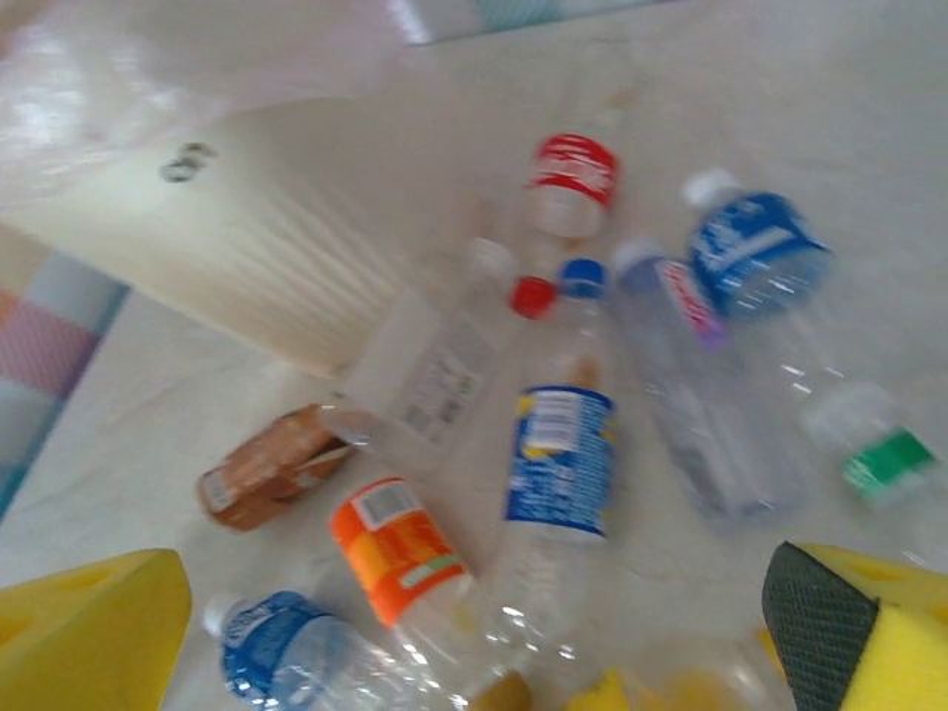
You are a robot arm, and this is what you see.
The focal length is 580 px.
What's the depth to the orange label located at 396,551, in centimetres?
about 33.1 cm

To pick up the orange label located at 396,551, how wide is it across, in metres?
about 0.053 m

